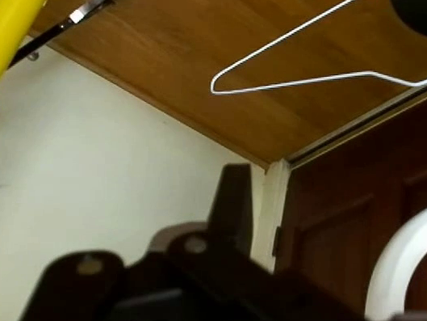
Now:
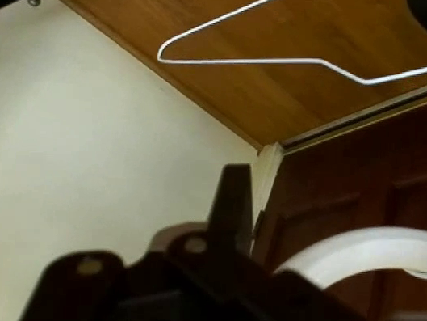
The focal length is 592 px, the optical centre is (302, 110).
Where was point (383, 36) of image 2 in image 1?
[373, 42]
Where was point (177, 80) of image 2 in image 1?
[179, 112]
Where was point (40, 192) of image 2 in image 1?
[65, 239]
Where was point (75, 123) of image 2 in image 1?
[88, 167]
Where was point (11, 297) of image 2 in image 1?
out of view
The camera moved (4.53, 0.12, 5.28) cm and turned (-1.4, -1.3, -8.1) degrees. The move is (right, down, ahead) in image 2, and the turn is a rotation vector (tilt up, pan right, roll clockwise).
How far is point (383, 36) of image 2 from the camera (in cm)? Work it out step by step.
Same point in image 1: (373, 42)
Lens distortion: small
Corrected for the turn = (373, 42) rotated by (1.4, 1.3, 8.1) degrees = (397, 39)
Shift in x = 397 - 383 = 14 px
Pixels from centre = 397 - 302 = 95 px
Depth = (focal length * move right - pixels from centre * move ahead) / shift = (592 * 4.53 - 95 * 5.28) / 14 = (2681.76 - 501.6) / 14 = 2180.16 / 14 = 155.7 cm
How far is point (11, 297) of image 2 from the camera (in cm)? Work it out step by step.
Same point in image 1: out of view, so can't triangulate
Estimated depth ≈ 136.9 cm
